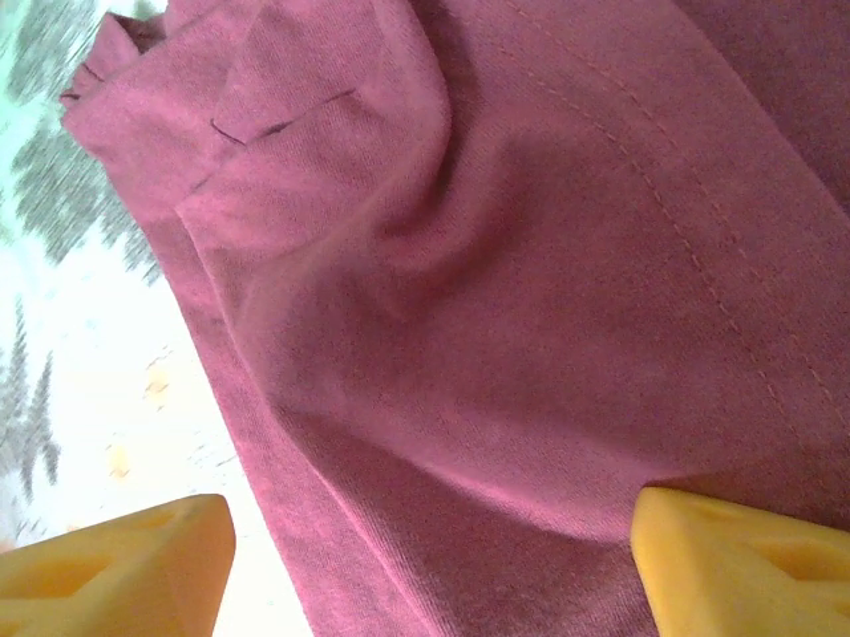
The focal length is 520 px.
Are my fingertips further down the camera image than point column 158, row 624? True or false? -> false
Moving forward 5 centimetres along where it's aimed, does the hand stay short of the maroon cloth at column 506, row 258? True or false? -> false
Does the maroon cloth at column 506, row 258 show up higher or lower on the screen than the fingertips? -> higher
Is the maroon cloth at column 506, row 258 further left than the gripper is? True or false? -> false
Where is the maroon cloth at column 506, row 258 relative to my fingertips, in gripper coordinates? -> 1.3 centimetres right, 4.1 centimetres up, 2.2 centimetres forward
